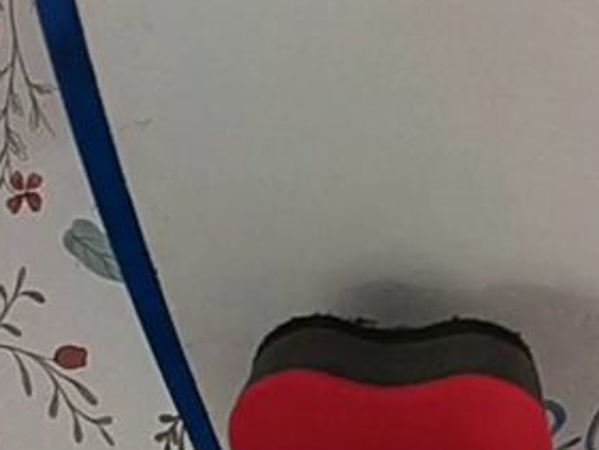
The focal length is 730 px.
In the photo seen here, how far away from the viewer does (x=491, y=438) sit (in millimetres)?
79

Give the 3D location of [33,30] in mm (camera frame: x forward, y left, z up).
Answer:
(233, 92, 64)

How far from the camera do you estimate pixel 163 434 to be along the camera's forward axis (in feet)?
0.669

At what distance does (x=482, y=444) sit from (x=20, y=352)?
17.4cm

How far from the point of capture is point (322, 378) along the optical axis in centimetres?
8.0

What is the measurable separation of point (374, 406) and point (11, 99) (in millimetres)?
193

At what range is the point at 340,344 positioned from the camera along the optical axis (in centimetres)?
8.7

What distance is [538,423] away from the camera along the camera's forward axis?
7.8 centimetres

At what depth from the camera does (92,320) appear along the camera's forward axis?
0.698 feet

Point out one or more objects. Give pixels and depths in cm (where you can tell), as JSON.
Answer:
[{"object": "whiteboard", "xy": [551, 45]}, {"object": "red eraser", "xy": [384, 440], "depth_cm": 8.1}]

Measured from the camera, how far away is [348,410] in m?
0.080

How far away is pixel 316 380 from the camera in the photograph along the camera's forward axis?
0.080 m

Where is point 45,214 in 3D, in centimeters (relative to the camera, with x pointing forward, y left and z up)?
(22.1, 8.0, 0.2)

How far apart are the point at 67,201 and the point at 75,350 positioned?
0.150ft
